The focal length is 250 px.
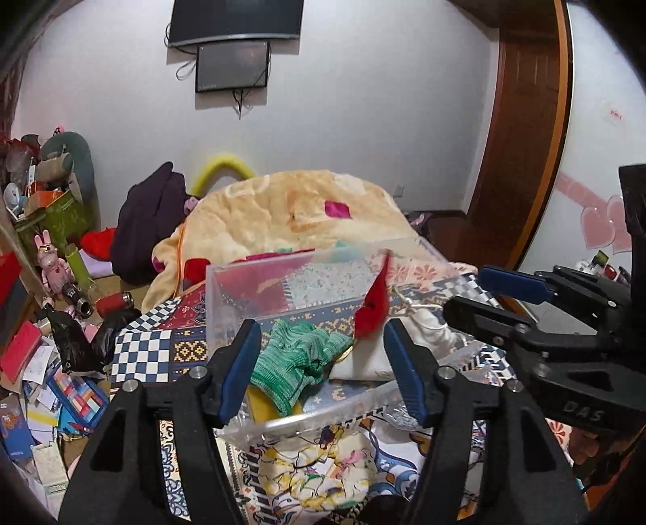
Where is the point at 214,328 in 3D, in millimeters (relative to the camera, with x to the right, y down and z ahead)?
(-84, 53, 175)

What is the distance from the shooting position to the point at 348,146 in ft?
5.004

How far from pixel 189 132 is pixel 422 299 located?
1.462 meters

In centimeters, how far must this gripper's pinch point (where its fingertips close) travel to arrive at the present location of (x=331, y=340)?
9.5

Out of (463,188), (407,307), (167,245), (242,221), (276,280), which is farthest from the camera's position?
(463,188)

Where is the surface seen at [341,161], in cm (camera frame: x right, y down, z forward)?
(12.1, -66.7, 158.0)

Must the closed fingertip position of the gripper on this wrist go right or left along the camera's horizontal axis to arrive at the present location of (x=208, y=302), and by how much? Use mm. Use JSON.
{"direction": "left", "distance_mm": 98}

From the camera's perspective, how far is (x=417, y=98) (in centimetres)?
142.5

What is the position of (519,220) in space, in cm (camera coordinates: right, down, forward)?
(160.7, -33.2, 155.3)

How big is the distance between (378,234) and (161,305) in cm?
56.9

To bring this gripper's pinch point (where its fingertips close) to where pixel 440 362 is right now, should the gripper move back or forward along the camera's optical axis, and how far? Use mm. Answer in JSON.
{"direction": "forward", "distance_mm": 32}

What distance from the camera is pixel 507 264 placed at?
1194 millimetres

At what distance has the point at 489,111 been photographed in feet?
5.158

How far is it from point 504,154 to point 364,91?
4.397 ft

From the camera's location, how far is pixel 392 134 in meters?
1.558

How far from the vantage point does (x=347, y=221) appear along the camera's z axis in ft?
2.287

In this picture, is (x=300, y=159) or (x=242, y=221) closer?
(x=242, y=221)

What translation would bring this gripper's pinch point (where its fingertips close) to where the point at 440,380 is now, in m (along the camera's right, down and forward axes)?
(0.039, 0.005, -0.061)

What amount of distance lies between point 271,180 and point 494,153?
2.066 m

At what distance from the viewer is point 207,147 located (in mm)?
1238

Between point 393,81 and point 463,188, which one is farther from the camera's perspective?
point 463,188

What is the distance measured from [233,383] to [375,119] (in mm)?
1747

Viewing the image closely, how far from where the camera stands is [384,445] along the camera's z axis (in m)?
0.171

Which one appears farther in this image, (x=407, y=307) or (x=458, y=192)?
(x=458, y=192)

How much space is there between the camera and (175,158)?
1.195 meters

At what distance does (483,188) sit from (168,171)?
241.3 cm

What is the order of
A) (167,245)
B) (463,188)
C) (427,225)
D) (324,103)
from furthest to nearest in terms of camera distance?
(463,188)
(427,225)
(324,103)
(167,245)
